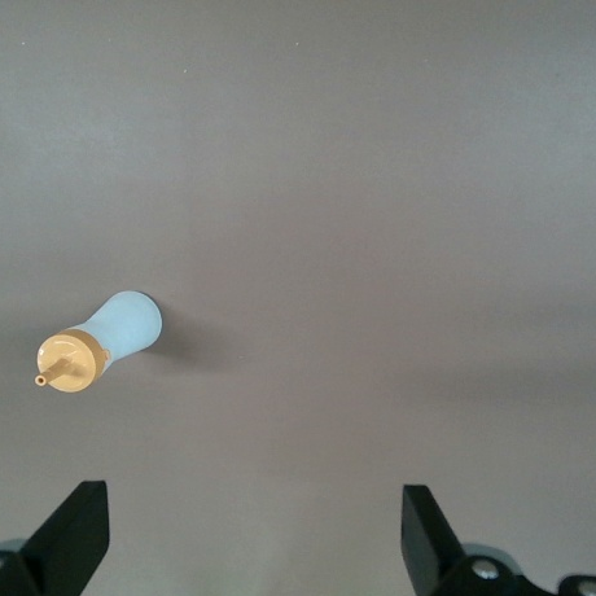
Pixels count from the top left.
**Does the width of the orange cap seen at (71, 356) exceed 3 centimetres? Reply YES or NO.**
YES

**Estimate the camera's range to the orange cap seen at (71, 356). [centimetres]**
42.8 centimetres.

